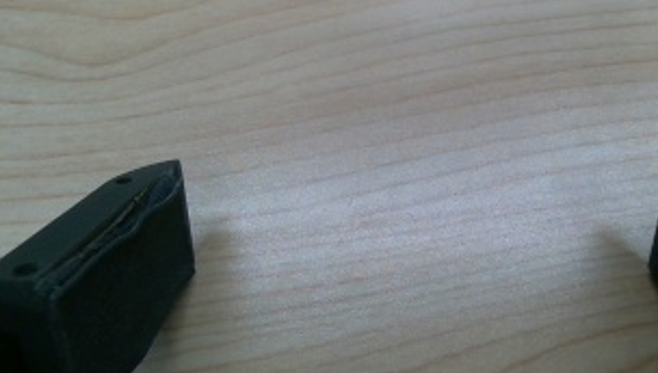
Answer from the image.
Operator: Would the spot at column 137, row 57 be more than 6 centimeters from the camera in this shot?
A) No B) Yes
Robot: B) Yes
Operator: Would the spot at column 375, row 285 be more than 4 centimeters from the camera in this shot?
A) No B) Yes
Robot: B) Yes
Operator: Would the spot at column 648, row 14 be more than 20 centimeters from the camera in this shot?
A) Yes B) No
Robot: B) No
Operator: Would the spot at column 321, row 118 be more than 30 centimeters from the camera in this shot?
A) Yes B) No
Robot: B) No
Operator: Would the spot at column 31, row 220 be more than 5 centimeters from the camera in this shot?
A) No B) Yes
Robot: B) Yes
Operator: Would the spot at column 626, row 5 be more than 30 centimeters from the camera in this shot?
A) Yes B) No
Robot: B) No
